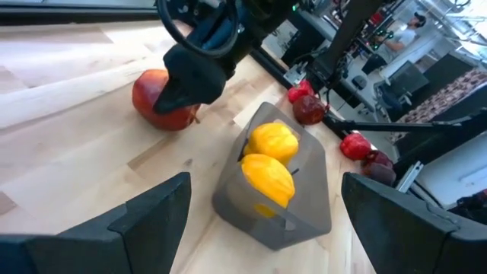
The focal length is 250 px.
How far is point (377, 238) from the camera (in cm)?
8.2
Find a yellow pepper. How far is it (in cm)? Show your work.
Location: (272, 141)
Edges: (250, 135), (298, 147)
Span in pixels = sqrt((298 - 250)^2 + (147 - 135)^2) = 49 px
Actual span ≈ 7.6 cm
Depth = focal length * actual span / span in pixels = 250 * 7.6 / 49 = 38.8 cm
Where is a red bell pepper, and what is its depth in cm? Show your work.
Location: (355, 148)
Edges: (345, 137), (365, 156)
Span in pixels = sqrt((365 - 345)^2 + (156 - 137)^2) = 28 px
Actual span ≈ 7.7 cm
Depth = focal length * actual span / span in pixels = 250 * 7.7 / 28 = 68.8 cm
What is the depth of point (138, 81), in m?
0.308
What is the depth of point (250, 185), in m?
0.262
